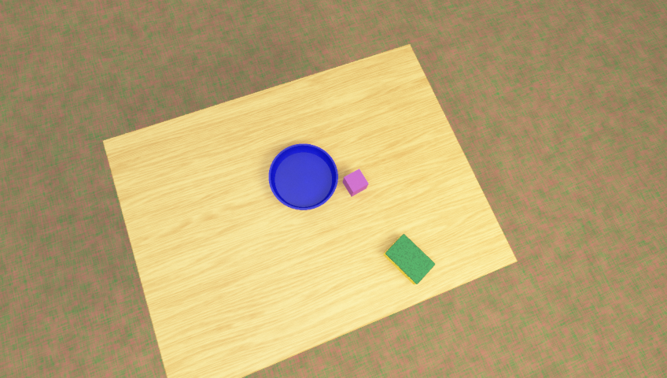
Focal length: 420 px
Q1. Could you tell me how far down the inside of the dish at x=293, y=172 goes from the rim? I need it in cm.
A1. 2 centimeters

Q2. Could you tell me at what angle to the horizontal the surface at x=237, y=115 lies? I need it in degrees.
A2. 0°

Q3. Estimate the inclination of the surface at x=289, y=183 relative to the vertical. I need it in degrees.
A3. 90°

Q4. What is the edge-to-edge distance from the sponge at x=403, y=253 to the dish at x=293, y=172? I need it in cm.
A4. 16 centimeters

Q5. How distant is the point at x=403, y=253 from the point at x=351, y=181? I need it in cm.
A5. 18 centimeters

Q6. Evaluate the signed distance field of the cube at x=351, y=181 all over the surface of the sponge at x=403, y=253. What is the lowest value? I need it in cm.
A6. 13 centimeters

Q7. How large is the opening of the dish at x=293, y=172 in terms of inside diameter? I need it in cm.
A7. 14 centimeters

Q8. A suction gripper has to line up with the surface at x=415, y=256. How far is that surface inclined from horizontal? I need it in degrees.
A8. 0°

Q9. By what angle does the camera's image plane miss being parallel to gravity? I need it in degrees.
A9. 74°

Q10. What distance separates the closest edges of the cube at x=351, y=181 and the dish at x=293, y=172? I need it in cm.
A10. 1 centimeter

